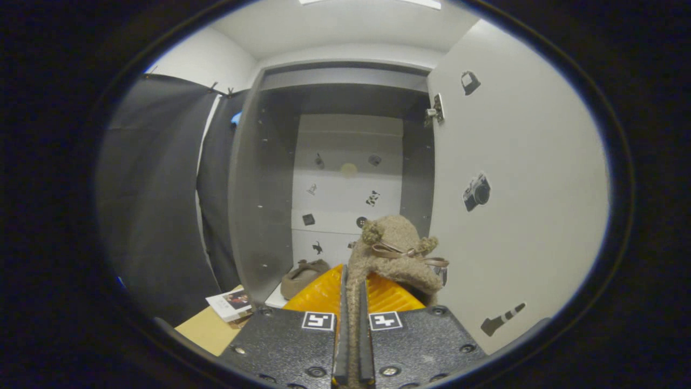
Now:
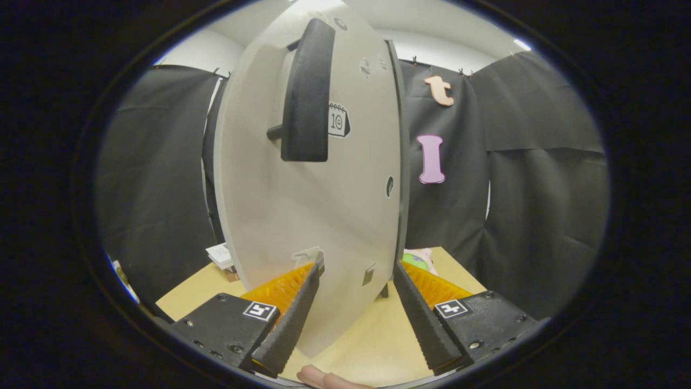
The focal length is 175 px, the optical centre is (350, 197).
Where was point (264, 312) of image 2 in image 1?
on the gripper
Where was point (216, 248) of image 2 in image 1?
[216, 299]
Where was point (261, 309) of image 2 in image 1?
on the gripper
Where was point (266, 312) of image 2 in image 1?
on the gripper
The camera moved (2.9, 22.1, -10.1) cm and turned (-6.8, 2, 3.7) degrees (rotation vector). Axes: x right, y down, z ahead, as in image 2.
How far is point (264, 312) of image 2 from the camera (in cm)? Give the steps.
Match in image 1: it moves with the camera, so can't triangulate
Depth: about 6.3 cm
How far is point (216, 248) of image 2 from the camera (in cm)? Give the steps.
Match in image 1: (216, 299)
Lens distortion: too large to triangulate
Depth: about 53.6 cm
